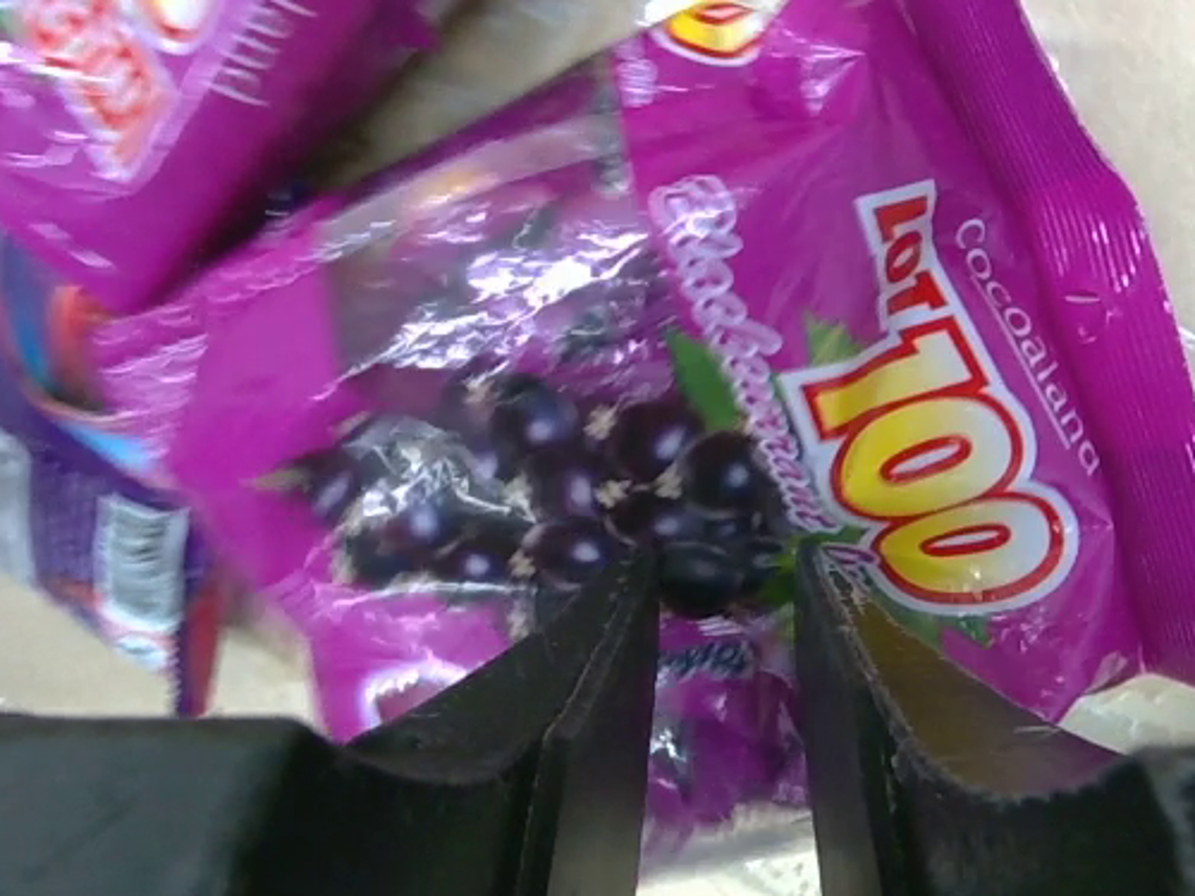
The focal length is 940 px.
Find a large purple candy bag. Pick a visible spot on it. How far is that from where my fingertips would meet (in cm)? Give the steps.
Where the fingertips would meet: at (724, 567), depth ≈ 14.9 cm
Large purple candy bag: at (801, 273), depth ≈ 12.5 cm
Ahead = object depth − fingertip depth = 12.5 − 14.9 = -2.4 cm
Right of the fingertips ≈ 1.0 cm
Down from the fingertips ≈ -4.2 cm
Total distance = √(ahead² + right² + down²) = √((-2.4)² + 1.0² + (-4.2)²) = 4.9 cm
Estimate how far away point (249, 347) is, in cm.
14.2
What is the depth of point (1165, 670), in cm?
15.9
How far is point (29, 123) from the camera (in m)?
0.144
